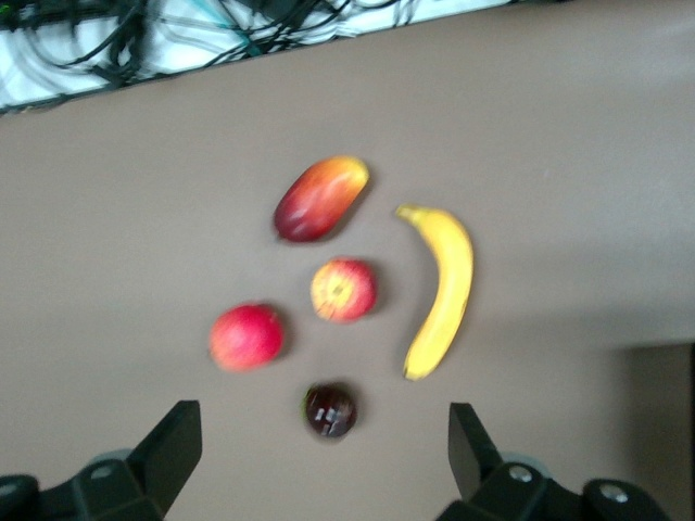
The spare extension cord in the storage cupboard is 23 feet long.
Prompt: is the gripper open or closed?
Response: open

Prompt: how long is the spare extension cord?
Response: The spare extension cord is 23 feet long.

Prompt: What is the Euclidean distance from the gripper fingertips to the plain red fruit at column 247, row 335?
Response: 12.0 in.

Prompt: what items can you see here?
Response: A mango, a banana, two round reddish fruits, a small dark round fruit, some cables and the gripper's fingers.

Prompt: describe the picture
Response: A gripper is looking down at several pieces of fruit spread out on a plain greyish surface, with a tangle of cables at the top left.

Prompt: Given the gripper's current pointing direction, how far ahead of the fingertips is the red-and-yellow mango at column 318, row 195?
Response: 11.5 in.

